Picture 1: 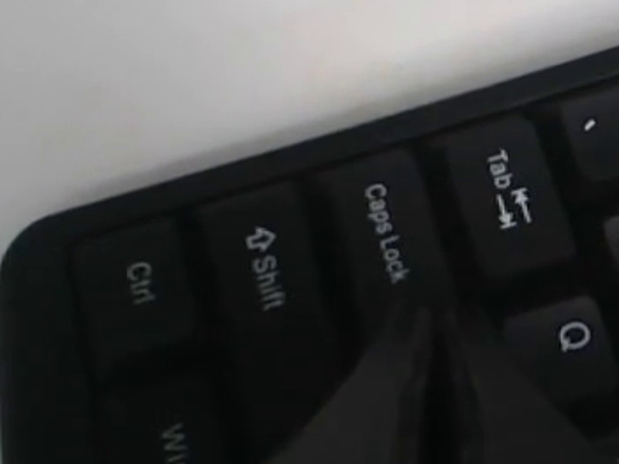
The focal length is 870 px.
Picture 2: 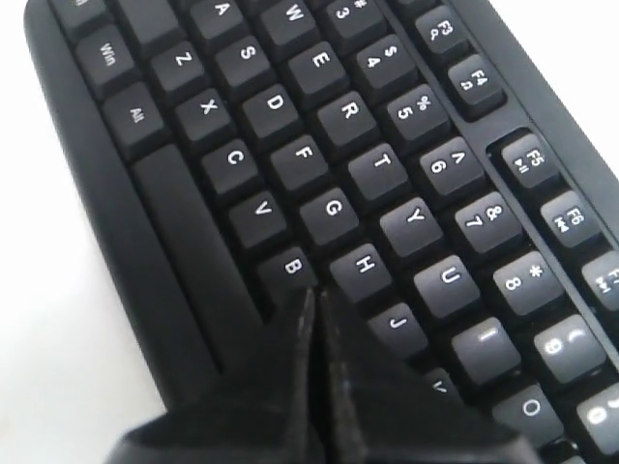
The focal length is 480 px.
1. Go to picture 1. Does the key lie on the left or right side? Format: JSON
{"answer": "left"}
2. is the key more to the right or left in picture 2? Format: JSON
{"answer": "left"}
